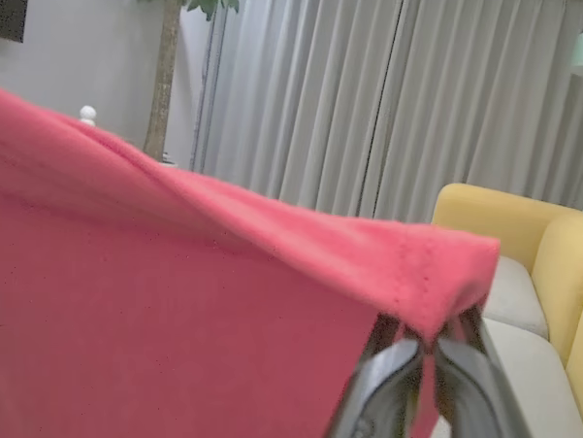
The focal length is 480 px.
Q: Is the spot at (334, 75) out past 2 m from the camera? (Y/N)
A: Y
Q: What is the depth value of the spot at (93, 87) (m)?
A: around 3.07 m
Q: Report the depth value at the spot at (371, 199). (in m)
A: around 3.52 m
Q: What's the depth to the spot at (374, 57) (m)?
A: around 3.44 m
